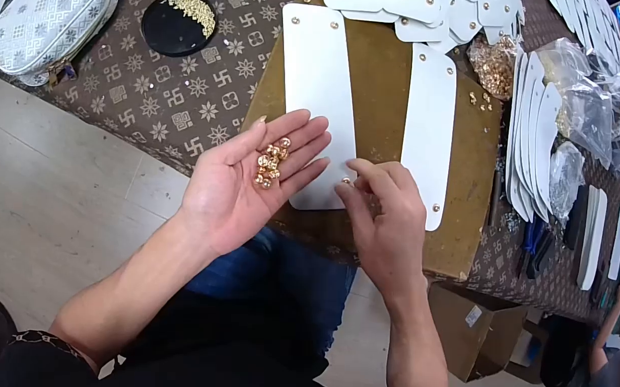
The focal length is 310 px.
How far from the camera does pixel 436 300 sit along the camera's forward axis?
1.20 meters

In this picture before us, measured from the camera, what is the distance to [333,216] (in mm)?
378

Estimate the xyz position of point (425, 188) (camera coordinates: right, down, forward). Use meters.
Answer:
(0.159, -0.004, 0.405)

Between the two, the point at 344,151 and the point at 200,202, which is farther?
the point at 344,151

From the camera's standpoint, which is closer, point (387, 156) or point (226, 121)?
point (226, 121)

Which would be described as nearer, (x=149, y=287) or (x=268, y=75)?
(x=149, y=287)

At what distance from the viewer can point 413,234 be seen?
0.28 m

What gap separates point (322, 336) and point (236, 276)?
0.20 metres

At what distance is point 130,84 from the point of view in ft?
1.04

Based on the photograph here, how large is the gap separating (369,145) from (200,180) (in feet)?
0.74

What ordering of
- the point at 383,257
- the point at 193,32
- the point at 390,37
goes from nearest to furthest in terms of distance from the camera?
the point at 383,257, the point at 193,32, the point at 390,37

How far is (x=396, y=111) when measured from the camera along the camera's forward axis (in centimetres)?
39.9

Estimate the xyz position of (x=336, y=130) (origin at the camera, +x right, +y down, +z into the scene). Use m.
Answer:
(0.034, -0.076, 0.372)

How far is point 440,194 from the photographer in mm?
413

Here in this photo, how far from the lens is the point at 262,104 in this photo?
1.154ft

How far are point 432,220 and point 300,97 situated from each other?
9.54 inches

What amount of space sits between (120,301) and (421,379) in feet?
1.20

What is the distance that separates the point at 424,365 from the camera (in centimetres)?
32.3

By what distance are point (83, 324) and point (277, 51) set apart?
0.40 m

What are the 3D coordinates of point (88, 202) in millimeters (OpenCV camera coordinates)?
(-792, 49, 911)

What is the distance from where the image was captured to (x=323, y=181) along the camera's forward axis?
0.36 meters

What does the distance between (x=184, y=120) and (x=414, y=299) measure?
0.33 meters

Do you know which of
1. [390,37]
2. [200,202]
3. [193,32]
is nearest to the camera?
[200,202]
